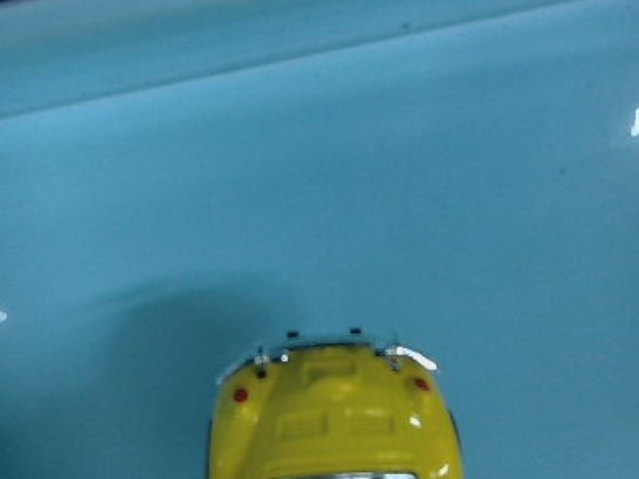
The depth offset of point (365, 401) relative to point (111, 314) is -2.4 inches.
